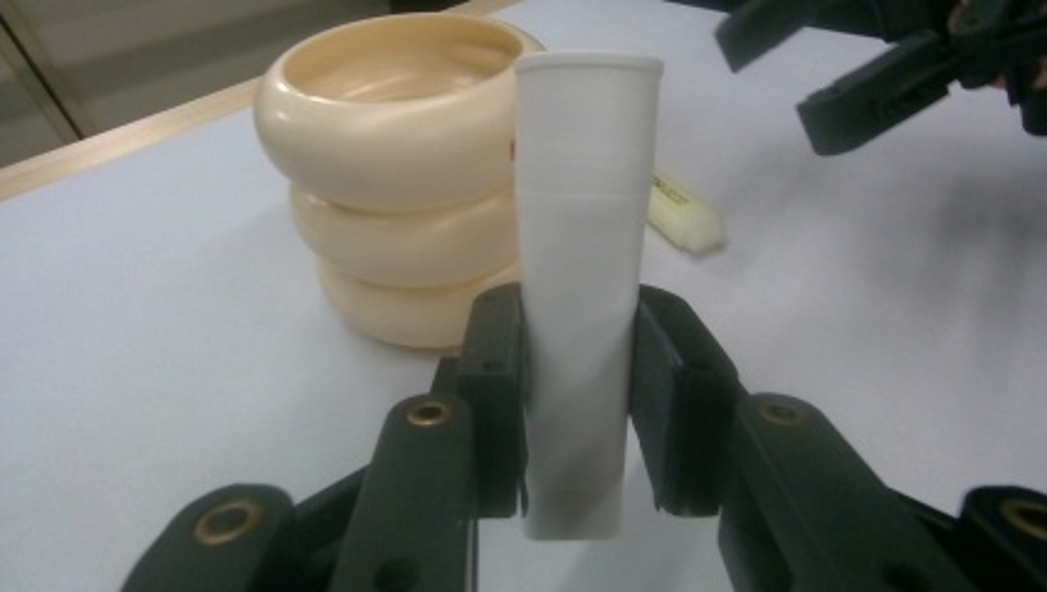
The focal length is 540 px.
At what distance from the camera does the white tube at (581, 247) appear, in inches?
3.2in

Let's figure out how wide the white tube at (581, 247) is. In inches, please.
0.7in

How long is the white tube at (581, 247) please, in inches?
3.2in

